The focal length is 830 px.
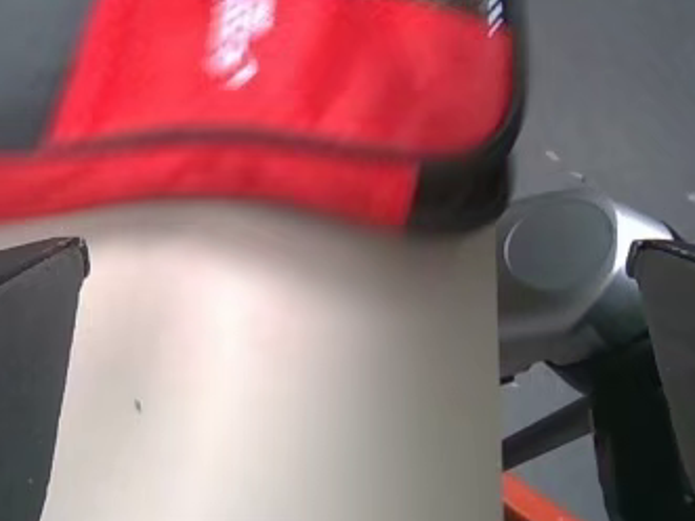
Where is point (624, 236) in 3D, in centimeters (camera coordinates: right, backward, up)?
(13.2, -40.6, 1.2)

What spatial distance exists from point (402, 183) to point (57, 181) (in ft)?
0.293

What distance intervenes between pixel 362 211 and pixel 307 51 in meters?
0.049

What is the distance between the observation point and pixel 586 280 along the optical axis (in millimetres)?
403

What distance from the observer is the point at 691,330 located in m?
0.095

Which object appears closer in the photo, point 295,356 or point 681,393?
point 681,393

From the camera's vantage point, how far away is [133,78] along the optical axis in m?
0.217

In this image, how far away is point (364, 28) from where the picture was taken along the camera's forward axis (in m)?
0.246

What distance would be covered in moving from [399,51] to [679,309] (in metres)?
0.164

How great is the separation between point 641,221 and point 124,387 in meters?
0.308

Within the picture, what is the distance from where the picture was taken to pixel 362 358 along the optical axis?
0.210 m

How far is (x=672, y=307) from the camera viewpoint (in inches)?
3.91

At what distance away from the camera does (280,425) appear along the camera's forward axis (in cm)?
19.5

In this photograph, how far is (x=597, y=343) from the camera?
1.342 feet

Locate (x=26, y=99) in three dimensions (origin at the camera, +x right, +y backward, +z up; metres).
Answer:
(-0.082, -0.205, 0.041)

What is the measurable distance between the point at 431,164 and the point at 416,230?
0.063 ft

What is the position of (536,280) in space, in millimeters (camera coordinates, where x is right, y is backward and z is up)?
(93, -421, -9)

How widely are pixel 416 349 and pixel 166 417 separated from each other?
66 mm

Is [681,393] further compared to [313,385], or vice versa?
[313,385]

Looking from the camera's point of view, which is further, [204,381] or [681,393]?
[204,381]

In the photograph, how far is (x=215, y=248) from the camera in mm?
212
